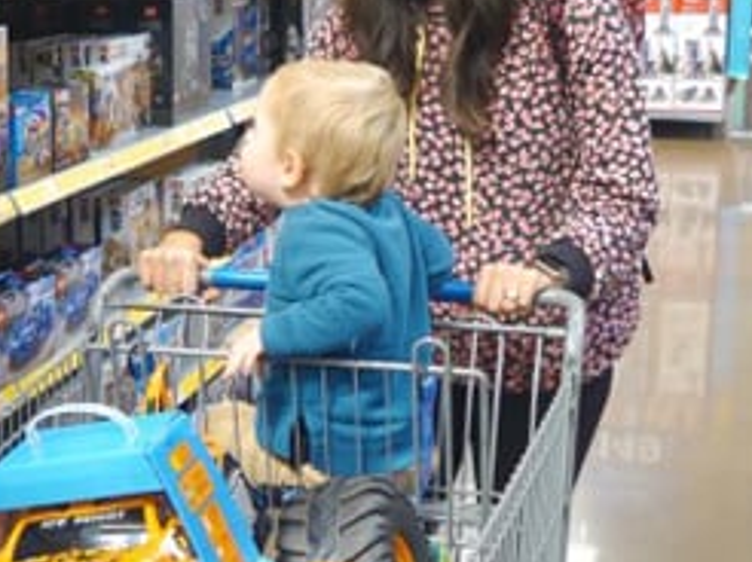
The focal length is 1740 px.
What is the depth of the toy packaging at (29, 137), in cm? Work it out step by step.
Endpoints: (30, 87), (30, 182)
True size ≈ 19.1 cm
Size in pixels = 182 - 87 = 95 px
Depth = focal length * true size / size in pixels = 1740 * 19.1 / 95 = 349.8 cm
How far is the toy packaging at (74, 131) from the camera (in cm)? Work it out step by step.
Endpoints: (73, 81), (74, 164)
True size ≈ 17.7 cm
Size in pixels = sqrt((74 - 73)^2 + (164 - 81)^2) = 83 px
Depth = focal length * true size / size in pixels = 1740 * 17.7 / 83 = 371.1 cm
